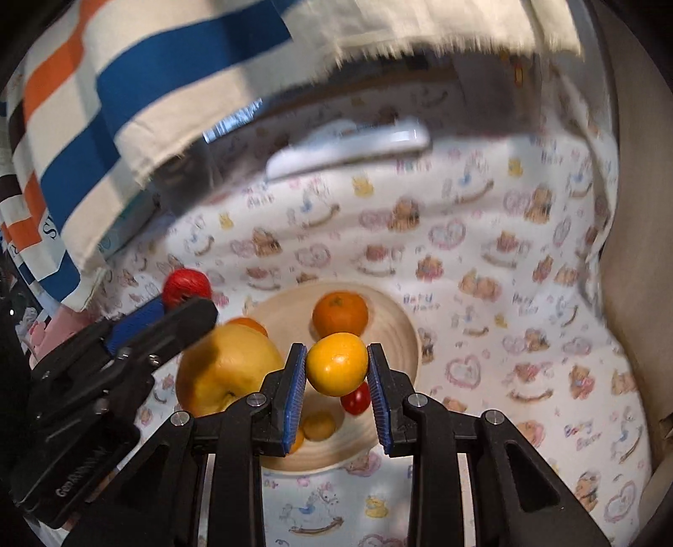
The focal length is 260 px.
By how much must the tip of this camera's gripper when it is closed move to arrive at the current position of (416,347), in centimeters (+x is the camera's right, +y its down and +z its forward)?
(5.9, 1.2, 5.6)

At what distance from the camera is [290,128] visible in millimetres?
279

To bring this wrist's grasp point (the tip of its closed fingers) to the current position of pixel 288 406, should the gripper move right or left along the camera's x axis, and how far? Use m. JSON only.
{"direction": "left", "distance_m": 0.017}

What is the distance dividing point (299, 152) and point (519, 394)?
26.4 centimetres

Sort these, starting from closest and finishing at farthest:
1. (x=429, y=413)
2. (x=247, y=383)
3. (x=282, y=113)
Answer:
(x=429, y=413)
(x=247, y=383)
(x=282, y=113)

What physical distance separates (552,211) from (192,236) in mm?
362

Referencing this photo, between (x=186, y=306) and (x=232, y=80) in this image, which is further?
(x=232, y=80)

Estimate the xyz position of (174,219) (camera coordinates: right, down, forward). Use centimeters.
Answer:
(-19.6, -7.8, 26.2)

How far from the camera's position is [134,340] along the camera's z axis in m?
0.081

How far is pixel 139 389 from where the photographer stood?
0.220ft

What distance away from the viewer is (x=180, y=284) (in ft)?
0.348

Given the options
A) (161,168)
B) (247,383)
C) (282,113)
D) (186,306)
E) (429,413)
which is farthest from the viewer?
(282,113)

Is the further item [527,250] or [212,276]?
[212,276]

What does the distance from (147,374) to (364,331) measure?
0.184 metres

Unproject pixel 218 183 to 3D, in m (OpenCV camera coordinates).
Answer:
(-0.142, -0.121, 0.273)

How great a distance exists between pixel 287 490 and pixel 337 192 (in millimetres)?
235

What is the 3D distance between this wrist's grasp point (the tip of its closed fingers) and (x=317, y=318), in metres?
0.098

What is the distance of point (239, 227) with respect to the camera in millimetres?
227

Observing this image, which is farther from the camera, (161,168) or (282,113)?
(282,113)

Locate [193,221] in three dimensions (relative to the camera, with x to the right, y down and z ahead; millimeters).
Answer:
(-152, -65, 238)

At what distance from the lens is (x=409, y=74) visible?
0.226 m

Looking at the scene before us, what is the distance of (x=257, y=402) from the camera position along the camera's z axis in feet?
0.253

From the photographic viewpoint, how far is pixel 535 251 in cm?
19.6

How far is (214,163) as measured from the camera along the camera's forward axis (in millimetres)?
266

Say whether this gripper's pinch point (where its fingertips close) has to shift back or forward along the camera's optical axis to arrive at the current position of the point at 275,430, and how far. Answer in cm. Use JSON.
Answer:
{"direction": "back", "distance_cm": 5.9}

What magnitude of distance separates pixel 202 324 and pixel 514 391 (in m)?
0.219

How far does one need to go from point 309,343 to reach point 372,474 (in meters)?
0.136
